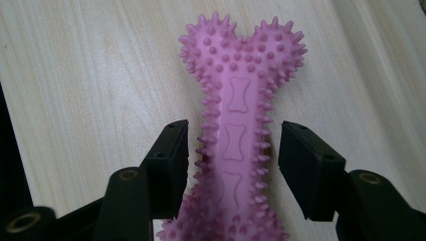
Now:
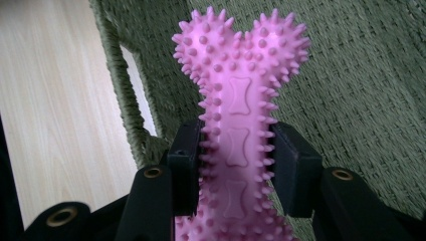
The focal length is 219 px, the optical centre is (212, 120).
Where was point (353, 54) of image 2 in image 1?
out of view
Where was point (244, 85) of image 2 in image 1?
moved
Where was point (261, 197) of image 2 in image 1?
on the gripper
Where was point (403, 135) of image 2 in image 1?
out of view
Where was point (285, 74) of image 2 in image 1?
on the gripper
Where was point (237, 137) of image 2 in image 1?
moved
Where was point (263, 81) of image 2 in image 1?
moved
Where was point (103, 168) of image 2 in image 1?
hidden
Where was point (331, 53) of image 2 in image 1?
out of view
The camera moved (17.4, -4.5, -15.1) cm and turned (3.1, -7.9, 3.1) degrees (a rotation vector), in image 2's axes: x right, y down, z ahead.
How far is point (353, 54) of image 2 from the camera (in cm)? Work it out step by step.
Match in image 1: out of view, so can't triangulate
Estimated depth ≈ 22.3 cm
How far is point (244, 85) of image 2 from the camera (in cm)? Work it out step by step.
Match in image 1: it moved, so can't triangulate
Estimated depth ≈ 7.8 cm
